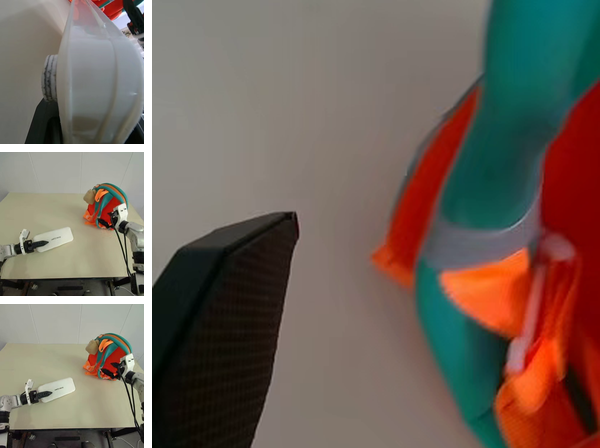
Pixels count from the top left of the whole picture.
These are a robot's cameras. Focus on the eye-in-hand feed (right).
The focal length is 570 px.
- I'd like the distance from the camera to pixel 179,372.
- About 0.064 m
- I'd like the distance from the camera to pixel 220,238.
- About 0.087 m
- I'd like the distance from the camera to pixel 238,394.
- About 0.078 m
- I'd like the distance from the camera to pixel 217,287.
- About 0.072 m
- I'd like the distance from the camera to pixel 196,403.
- About 0.068 m
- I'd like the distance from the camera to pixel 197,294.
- About 0.069 m
